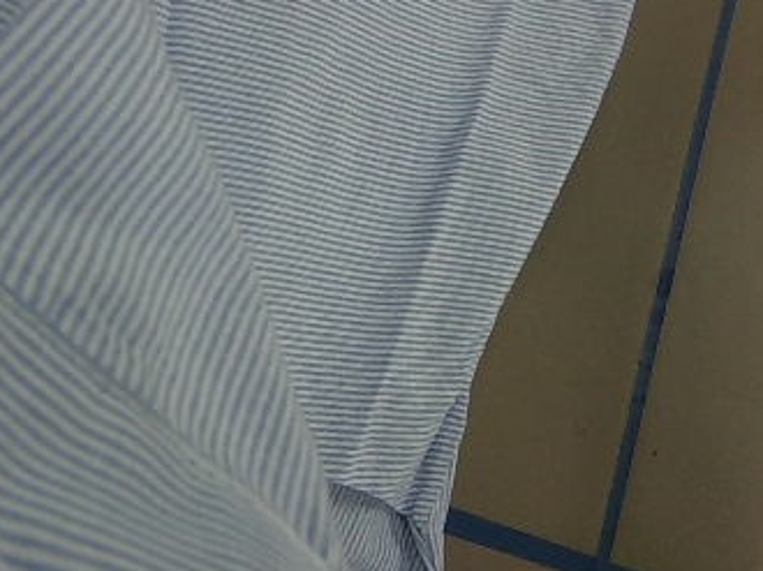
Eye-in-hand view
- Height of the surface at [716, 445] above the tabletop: 0 mm
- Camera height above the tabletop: 274 mm
